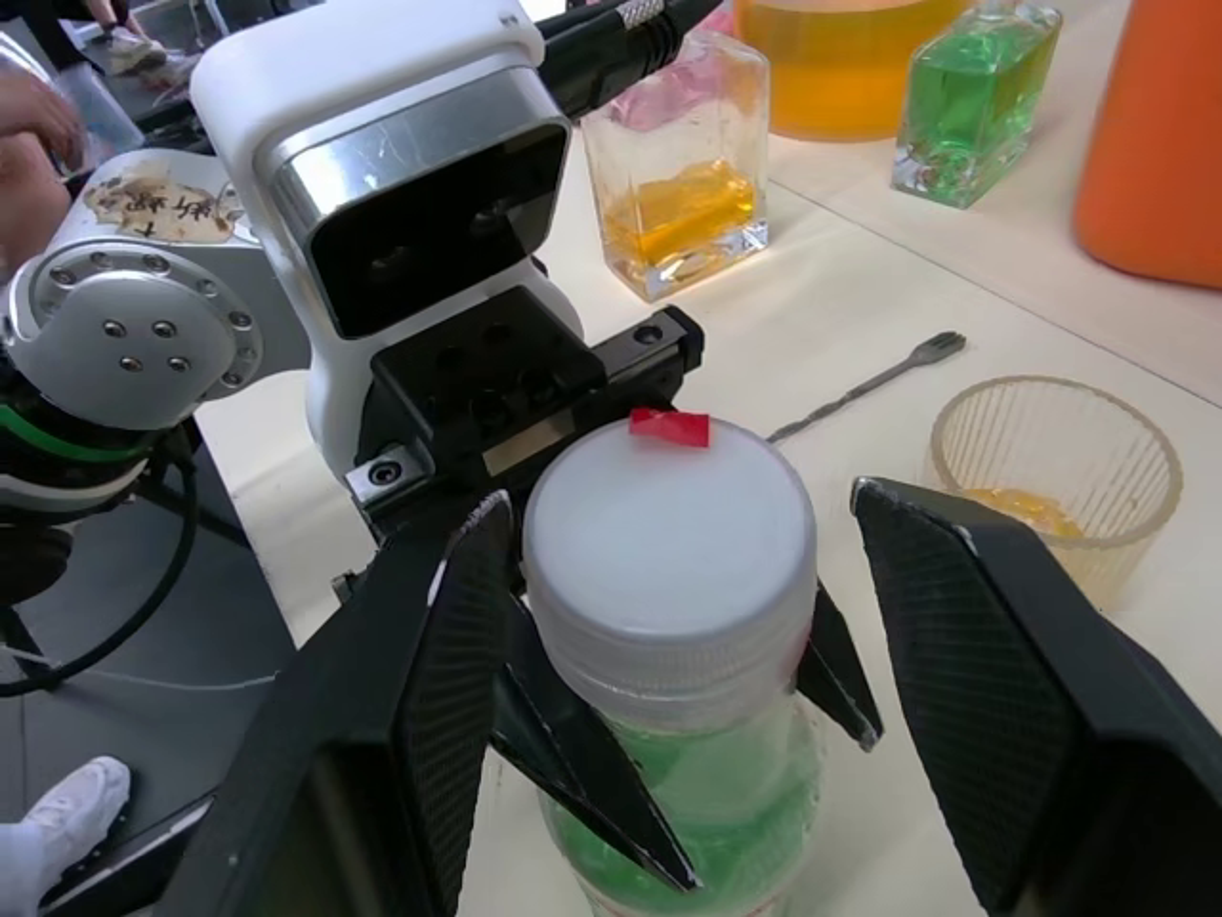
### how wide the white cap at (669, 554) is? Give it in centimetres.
3.8

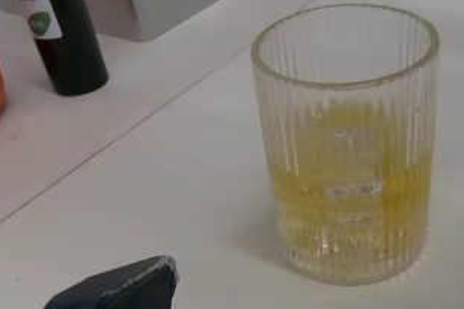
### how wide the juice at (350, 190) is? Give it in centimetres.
6.2

